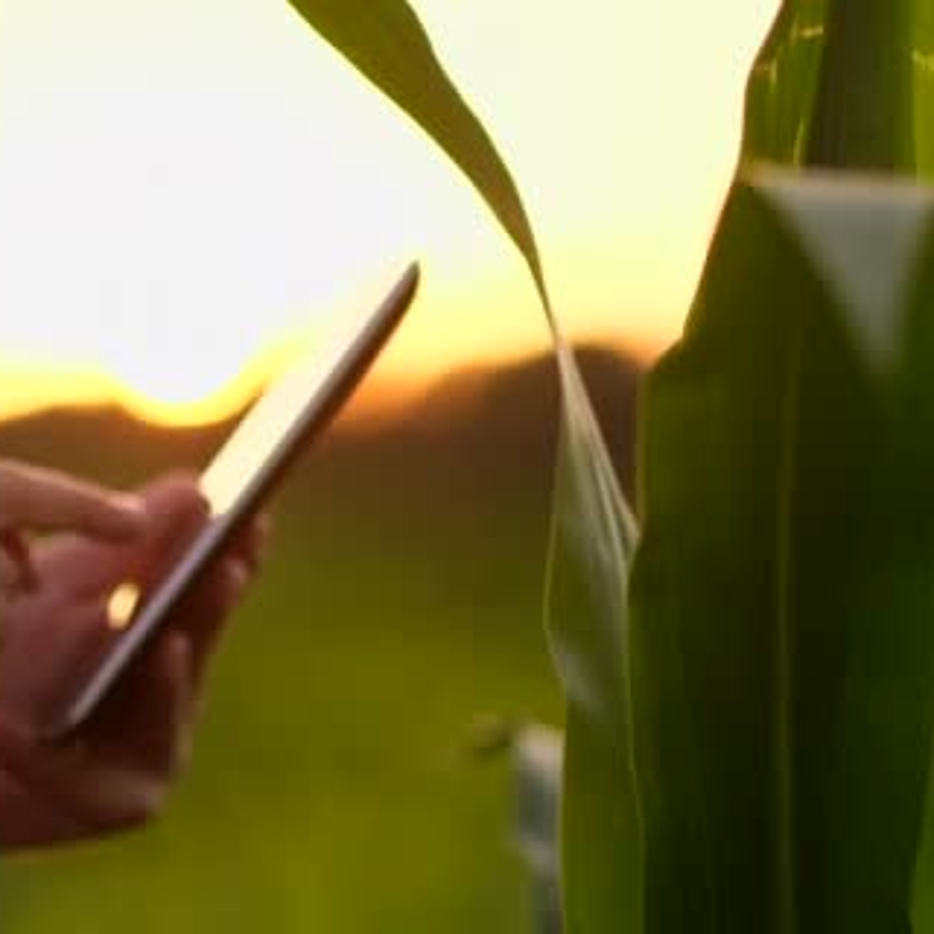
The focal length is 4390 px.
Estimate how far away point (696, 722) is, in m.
1.163
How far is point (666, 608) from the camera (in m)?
1.142
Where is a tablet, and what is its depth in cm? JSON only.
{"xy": [246, 485], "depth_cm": 146.5}
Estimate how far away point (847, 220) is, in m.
0.941
